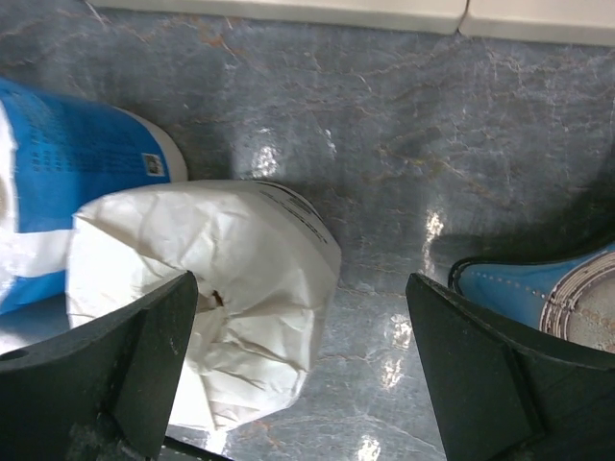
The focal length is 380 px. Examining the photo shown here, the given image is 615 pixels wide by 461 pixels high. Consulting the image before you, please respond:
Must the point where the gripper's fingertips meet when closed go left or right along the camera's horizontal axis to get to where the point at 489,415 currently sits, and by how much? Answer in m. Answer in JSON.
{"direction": "right", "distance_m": 0.044}

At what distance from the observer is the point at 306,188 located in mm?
244

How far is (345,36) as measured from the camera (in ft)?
0.737

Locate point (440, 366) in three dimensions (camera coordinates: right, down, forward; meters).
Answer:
(0.041, 0.041, 0.114)

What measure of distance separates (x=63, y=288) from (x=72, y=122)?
0.081 m

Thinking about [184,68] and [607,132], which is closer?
[607,132]

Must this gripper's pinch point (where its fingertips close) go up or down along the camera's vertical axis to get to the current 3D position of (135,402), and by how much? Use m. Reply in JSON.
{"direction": "down", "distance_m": 0.024}

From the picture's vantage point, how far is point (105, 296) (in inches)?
5.92

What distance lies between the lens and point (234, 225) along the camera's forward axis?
0.139 m

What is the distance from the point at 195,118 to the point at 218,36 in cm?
5.4

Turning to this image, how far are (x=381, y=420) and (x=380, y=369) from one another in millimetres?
39

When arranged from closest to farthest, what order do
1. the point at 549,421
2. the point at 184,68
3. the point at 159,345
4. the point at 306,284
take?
the point at 549,421 → the point at 159,345 → the point at 306,284 → the point at 184,68

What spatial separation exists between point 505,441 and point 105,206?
0.488 ft

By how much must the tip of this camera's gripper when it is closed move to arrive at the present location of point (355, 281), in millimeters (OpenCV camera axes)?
(35, 13, 100)

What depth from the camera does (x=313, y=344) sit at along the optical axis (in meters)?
0.143

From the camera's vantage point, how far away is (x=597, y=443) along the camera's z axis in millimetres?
58

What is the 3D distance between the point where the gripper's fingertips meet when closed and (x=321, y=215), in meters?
0.102

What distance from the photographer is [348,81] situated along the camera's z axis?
229mm

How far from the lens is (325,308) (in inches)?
5.75

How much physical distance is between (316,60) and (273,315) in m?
0.164

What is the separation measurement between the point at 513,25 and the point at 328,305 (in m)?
0.174

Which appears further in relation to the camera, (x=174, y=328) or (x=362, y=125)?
(x=362, y=125)

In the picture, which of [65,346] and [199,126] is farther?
[199,126]

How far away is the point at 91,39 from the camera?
25.4 centimetres

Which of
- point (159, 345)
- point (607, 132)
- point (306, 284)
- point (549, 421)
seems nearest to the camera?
point (549, 421)

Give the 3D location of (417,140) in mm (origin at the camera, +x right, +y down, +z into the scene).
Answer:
(68, -55, 227)

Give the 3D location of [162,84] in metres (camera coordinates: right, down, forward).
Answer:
(-0.096, -0.099, 0.250)
